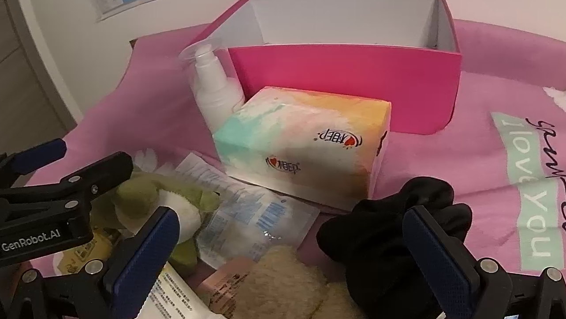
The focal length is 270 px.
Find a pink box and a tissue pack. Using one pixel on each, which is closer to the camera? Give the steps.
Pink box: at (391, 28), depth ~ 34.4 cm
Tissue pack: at (312, 146), depth ~ 18.3 cm
Compare the depths: 18.3 < 34.4
Closer to the camera: tissue pack
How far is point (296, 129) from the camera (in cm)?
19.6
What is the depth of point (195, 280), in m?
0.172
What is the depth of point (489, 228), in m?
0.156
